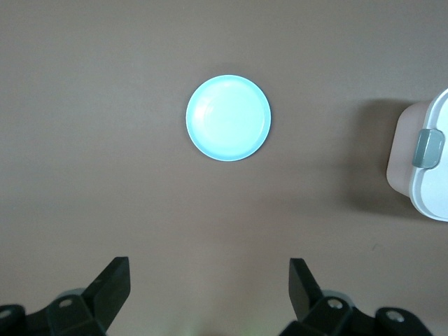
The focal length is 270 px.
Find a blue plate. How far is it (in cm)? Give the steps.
Pixel: (227, 108)
Edges: (228, 75), (228, 160)
Span in the image = 160 - 75 = 85 px
Real span ≈ 18.4 cm
Depth = focal length × real span / span in the image = 270 × 18.4 / 85 = 58.4 cm
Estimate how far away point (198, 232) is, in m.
0.65
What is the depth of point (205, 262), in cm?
66.5
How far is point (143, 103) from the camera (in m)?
0.61
